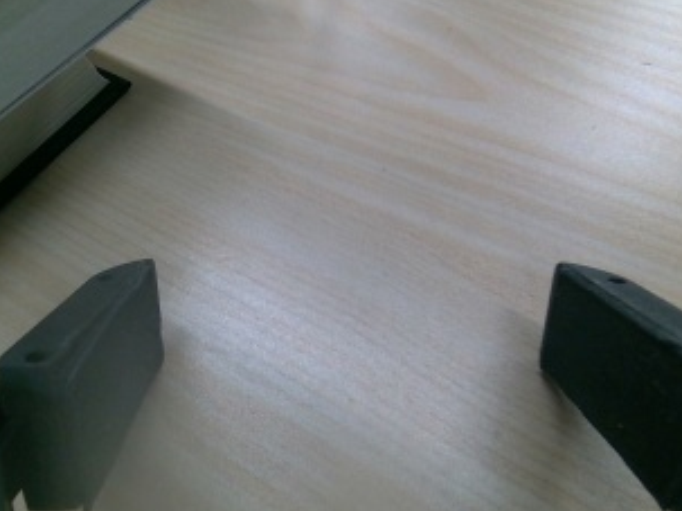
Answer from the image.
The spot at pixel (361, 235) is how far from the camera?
About 11.8 centimeters.

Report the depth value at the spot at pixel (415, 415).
About 9.8 centimeters.

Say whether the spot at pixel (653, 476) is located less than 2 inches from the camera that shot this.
No.

